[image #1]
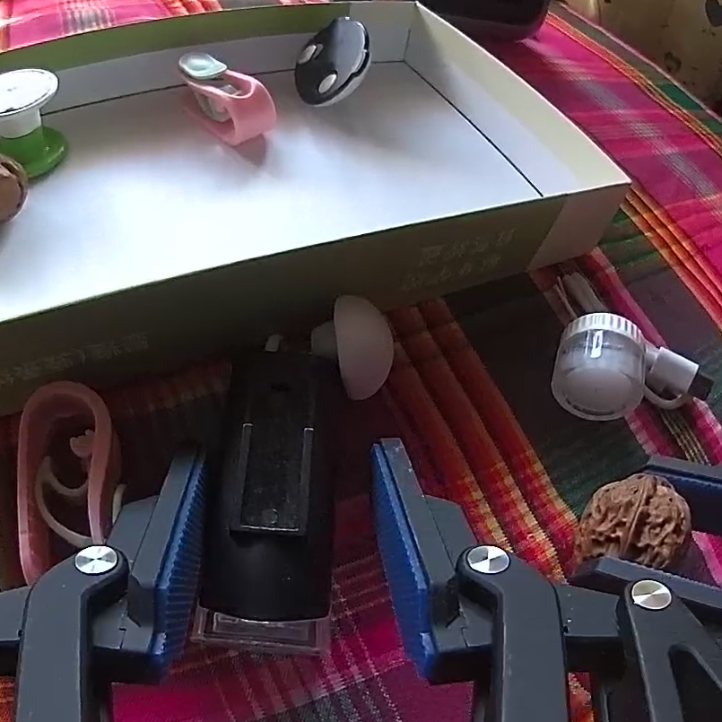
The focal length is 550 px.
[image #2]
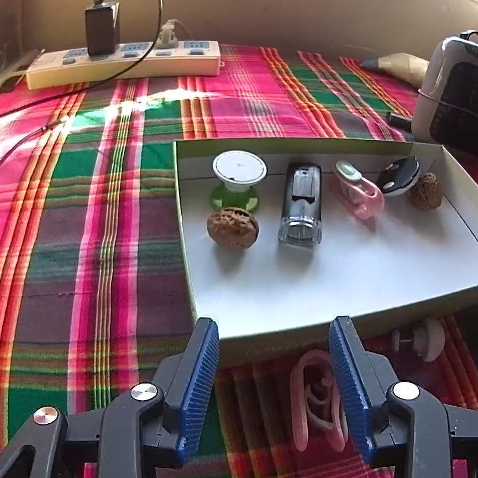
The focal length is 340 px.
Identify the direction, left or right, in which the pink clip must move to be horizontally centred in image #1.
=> right
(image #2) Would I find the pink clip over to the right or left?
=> right
